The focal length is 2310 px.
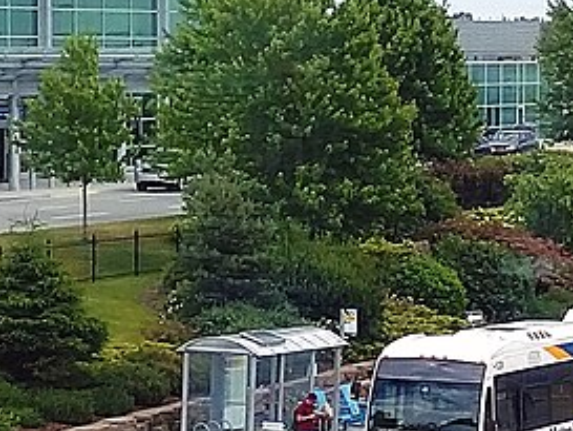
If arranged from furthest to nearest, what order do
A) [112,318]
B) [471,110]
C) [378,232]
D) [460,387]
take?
[471,110] > [378,232] > [112,318] > [460,387]

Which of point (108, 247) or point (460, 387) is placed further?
point (108, 247)

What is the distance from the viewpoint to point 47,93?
214 ft

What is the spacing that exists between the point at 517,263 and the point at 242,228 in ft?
47.5

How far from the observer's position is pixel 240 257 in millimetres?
49535

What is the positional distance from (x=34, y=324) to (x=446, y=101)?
105ft

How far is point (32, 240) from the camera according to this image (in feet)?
164

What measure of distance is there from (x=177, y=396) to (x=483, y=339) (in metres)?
6.31

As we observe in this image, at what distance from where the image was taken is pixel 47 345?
135ft

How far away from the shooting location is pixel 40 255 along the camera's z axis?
4247 centimetres

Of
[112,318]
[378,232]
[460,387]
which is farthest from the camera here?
[378,232]

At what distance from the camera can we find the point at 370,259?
187 feet

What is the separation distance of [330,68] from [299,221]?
4.25m

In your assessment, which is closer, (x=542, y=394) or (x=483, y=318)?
(x=542, y=394)

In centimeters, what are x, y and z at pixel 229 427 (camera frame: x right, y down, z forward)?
(-102, 382, 4163)

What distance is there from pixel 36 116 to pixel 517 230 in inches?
559

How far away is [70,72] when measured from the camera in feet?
216

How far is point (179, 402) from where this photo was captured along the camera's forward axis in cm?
4302

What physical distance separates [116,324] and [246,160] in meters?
9.85

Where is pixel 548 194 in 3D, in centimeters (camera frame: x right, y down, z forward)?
(765, -61, 6737)

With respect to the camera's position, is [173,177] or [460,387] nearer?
[460,387]

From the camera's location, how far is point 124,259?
5868 centimetres

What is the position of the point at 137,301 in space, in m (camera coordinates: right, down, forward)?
(-3.41, 1.97, 52.86)
